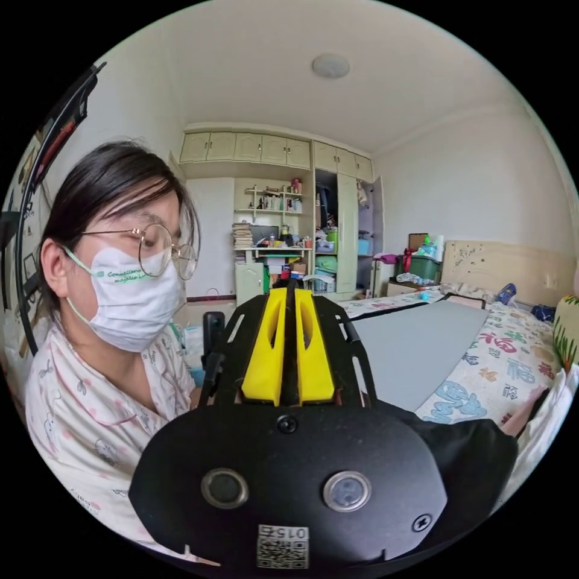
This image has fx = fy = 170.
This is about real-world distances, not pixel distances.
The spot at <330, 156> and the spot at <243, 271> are 4.32 m apart.
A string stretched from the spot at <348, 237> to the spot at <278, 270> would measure 2.33 m.
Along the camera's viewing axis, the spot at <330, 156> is 4.02 m out.
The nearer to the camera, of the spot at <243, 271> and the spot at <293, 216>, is the spot at <243, 271>.
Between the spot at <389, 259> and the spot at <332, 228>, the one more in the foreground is the spot at <389, 259>.
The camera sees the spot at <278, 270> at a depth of 4.98 m.
